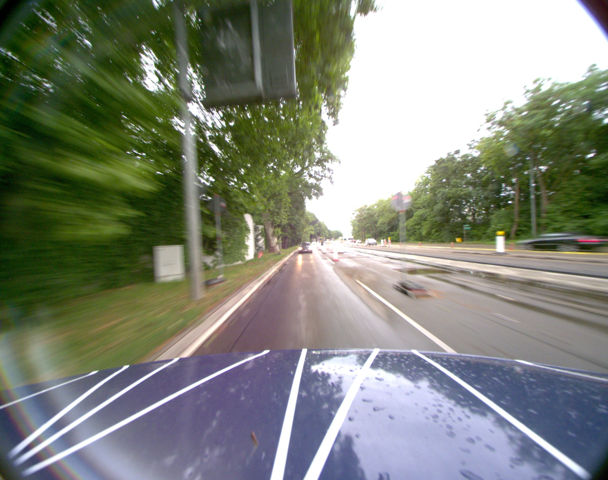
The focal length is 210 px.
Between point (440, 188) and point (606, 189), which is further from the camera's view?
point (440, 188)

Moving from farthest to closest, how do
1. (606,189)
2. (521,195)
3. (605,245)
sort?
(521,195) > (606,189) > (605,245)

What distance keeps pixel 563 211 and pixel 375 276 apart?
26603 mm

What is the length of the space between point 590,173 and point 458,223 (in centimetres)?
1484

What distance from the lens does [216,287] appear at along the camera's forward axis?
640cm

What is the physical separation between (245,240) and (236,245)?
4641 mm

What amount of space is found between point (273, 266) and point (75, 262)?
27.5 feet

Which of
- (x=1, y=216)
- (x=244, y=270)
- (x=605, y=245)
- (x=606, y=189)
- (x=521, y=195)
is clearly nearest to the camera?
(x=1, y=216)

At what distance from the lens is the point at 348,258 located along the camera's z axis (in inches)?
705

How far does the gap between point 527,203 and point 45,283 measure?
41.5 m

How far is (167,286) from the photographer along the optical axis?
7047mm

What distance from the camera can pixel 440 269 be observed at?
1053 centimetres

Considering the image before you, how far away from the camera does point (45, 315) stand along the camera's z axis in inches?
148

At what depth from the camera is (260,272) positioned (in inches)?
399

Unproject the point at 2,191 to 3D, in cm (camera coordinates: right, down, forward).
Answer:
(-501, -85, 354)

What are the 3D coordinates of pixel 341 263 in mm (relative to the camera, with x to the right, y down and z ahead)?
(2435, 1435, 14300)

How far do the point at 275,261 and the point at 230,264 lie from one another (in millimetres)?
3118

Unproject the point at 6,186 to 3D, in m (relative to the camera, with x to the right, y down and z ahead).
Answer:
(-4.99, -0.93, 3.57)

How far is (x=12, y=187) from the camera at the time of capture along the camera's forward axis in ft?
11.7

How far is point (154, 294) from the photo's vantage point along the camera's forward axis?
6596mm

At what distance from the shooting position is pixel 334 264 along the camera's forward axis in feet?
47.4

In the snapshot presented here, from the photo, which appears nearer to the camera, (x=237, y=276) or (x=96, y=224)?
(x=96, y=224)

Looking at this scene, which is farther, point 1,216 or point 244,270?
point 244,270
